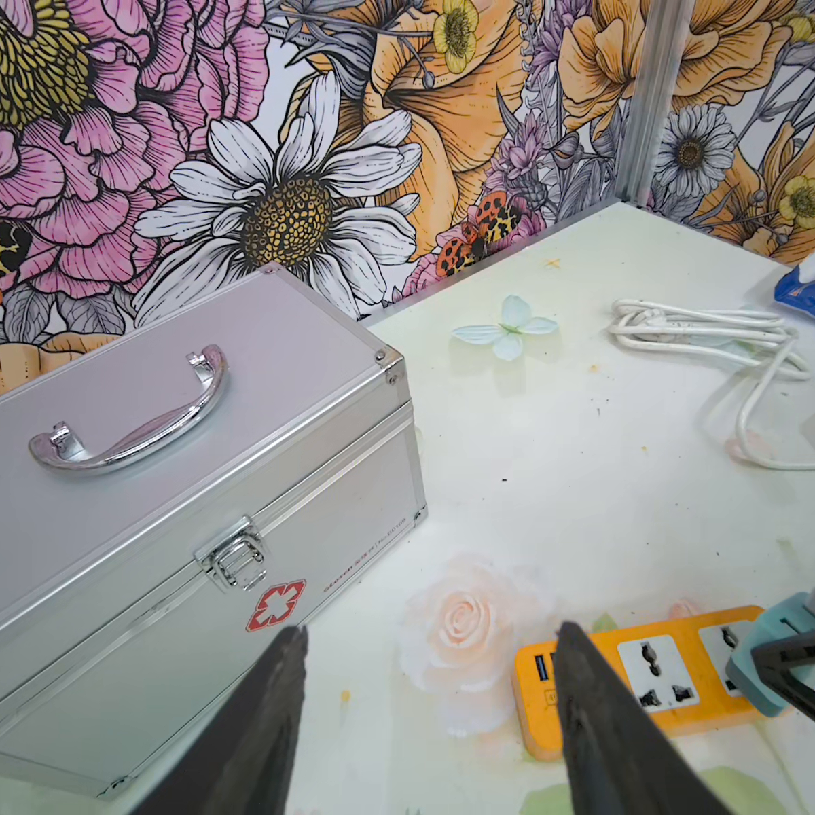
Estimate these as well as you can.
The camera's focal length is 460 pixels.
Input: 2 in forward along the gripper axis — would that still leave it short of the orange power strip at (667, 657)?
Output: yes
Input: how far left right up down to get on the orange power strip at (667, 657)
Round it.
Output: 5 in to the right / 6 in down
Input: Measure the sideways offset of the silver case at (51, 638) from the jaws. Round it.
Output: 6 in to the left
